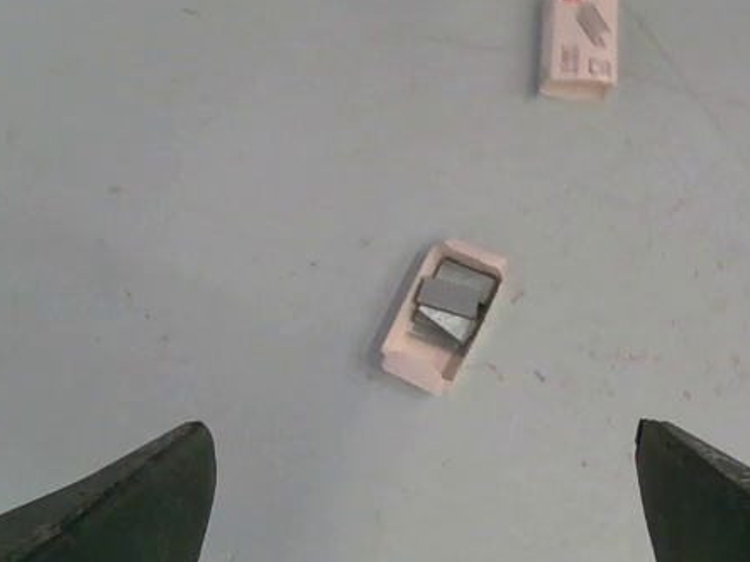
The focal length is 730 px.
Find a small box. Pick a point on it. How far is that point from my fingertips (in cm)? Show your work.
Where the fingertips would meet: at (424, 436), depth ≈ 14.9 cm
Small box: at (579, 9), depth ≈ 33.3 cm
Ahead = object depth - fingertip depth = 33.3 - 14.9 = 18.4 cm
Right of the fingertips ≈ 6.9 cm
Down from the fingertips ≈ -17.4 cm
Straight-line distance = √(ahead² + right² + down²) = √(18.4² + 6.9² + (-17.4)²) = 26.2 cm
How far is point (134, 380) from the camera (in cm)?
34.6
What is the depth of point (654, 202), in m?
0.328
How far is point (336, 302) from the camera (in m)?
0.340
